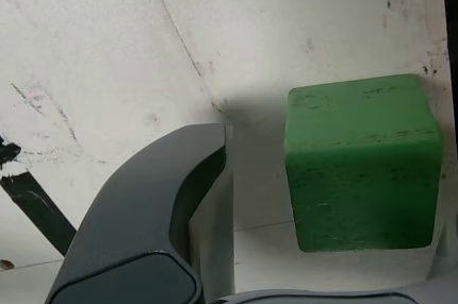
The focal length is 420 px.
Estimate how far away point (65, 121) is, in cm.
16.5
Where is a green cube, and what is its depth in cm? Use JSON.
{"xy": [363, 138], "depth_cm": 11.1}
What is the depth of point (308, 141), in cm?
11.5
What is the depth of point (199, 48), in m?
0.138
